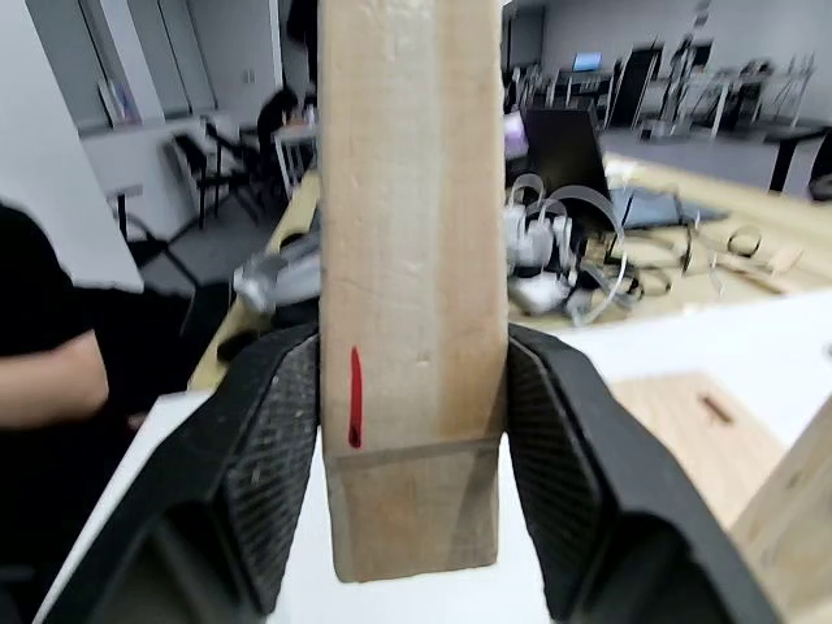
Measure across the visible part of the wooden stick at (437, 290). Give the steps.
Physical span: about 3.8 cm
Endpoints: (323, 290), (505, 290)
Span in pixels = 505 - 323 = 182 px
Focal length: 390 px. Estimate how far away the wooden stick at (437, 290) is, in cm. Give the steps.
Depth = focal length * physical span / span in pixels = 390 * 3.8 / 182 = 8.1 cm
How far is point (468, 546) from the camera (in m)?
0.087
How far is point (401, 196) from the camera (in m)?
0.083
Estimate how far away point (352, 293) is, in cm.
8.1
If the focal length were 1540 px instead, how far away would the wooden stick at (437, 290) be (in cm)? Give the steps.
Depth = focal length * physical span / span in pixels = 1540 * 3.8 / 182 = 32.2 cm
